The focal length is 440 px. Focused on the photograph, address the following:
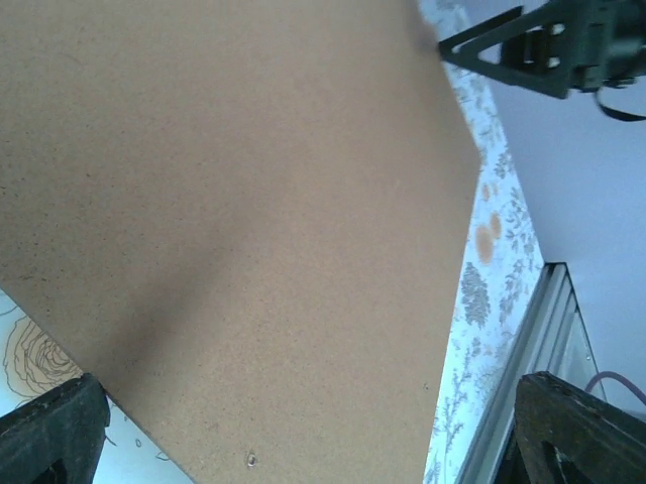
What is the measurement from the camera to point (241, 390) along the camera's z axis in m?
0.188

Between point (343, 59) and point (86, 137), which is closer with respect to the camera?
point (86, 137)

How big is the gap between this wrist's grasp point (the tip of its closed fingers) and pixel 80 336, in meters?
0.091

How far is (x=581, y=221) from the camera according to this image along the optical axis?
0.592 metres

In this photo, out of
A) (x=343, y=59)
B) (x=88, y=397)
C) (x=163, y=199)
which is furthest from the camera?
(x=343, y=59)

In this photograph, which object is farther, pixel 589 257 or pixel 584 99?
pixel 589 257

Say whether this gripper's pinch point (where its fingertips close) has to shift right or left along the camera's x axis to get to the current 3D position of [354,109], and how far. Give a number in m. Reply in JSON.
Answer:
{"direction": "right", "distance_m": 0.024}

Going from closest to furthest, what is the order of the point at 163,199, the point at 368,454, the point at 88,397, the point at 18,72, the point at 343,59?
the point at 88,397 → the point at 18,72 → the point at 163,199 → the point at 368,454 → the point at 343,59

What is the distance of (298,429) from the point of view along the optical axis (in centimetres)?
21.0

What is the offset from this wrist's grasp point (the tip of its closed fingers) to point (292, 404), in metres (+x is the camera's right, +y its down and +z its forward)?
(-0.012, 0.044, 0.114)

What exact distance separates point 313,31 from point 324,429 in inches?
9.06

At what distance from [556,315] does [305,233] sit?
472mm

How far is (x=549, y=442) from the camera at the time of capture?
0.083 metres

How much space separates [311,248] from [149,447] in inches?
4.73

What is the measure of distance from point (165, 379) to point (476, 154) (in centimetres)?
38.9

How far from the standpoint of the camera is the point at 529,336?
0.505m

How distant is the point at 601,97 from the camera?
51.0 cm

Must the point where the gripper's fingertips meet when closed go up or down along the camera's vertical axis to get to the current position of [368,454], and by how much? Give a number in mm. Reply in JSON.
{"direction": "down", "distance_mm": 87}

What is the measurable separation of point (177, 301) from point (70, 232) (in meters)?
0.047

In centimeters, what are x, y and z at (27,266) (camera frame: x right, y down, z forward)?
(-9.4, 0.8, 13.2)

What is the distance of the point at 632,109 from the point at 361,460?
1.613 feet

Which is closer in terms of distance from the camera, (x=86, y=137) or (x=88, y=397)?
(x=88, y=397)

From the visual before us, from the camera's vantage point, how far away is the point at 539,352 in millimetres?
512

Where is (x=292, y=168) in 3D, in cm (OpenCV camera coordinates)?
(-1.7, -3.9, 23.4)

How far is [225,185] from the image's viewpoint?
7.78 inches

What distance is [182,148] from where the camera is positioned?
0.182 meters

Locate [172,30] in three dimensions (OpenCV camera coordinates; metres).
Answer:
(-0.067, -0.093, 0.188)
